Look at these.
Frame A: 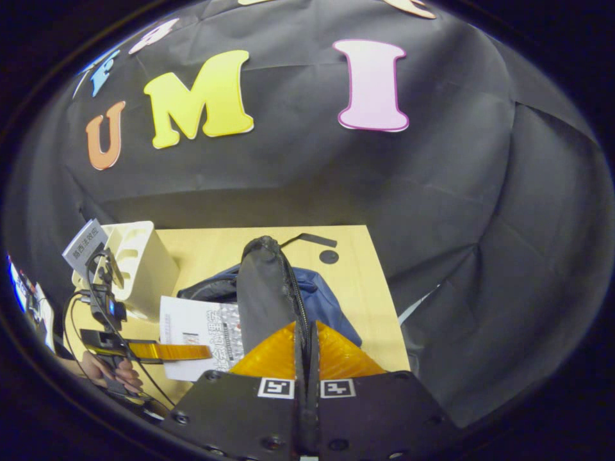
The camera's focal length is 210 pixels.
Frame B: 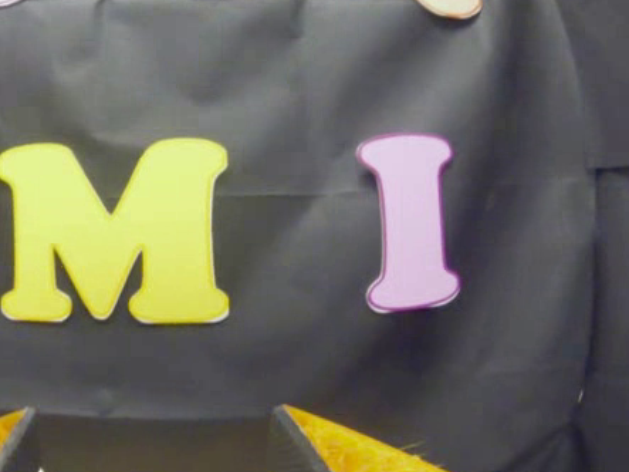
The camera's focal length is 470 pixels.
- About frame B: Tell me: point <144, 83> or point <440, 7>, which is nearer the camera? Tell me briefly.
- Point <144, 83> is the nearer one.
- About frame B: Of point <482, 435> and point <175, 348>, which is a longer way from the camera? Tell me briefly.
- It's point <482, 435>.
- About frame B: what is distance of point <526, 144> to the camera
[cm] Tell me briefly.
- That's 81.4 cm.
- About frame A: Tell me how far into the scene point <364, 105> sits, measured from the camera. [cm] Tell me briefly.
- It's 41.1 cm away.
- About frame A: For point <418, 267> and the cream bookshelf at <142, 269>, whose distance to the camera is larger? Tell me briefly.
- I'd go with point <418, 267>.
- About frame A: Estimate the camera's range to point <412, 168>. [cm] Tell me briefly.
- 50.6 cm from the camera.
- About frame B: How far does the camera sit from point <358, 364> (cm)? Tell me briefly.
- Depth: 73.3 cm.
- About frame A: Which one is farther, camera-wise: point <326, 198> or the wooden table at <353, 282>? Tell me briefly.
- Point <326, 198>, I'd say.
